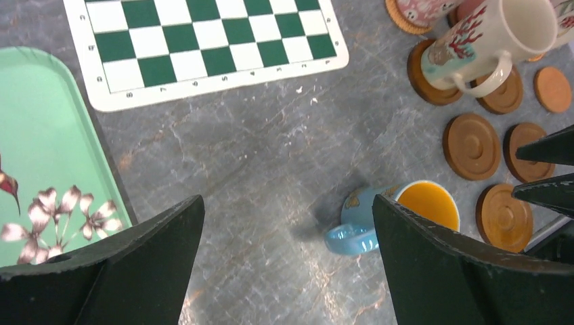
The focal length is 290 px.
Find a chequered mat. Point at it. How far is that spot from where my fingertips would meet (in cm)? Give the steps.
Where the fingertips would meet: at (287, 200), depth ≈ 14.9 cm
Chequered mat: at (204, 47), depth ≈ 36.7 cm
Ahead = object depth − fingertip depth = 36.7 − 14.9 = 21.8 cm
Right of the fingertips ≈ -10.8 cm
Down from the fingertips ≈ -16.4 cm
Straight-line distance = √(ahead² + right² + down²) = √(21.8² + (-10.8)² + (-16.4)²) = 29.3 cm
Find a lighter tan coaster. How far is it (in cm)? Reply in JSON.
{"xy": [553, 89], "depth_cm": 54.9}
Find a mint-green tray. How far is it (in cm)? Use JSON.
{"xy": [47, 122], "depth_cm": 30.3}
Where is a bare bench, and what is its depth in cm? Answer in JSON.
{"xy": [257, 156], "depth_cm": 36.9}
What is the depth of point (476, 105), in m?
0.493
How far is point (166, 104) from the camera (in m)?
0.345
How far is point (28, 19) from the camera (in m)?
0.315
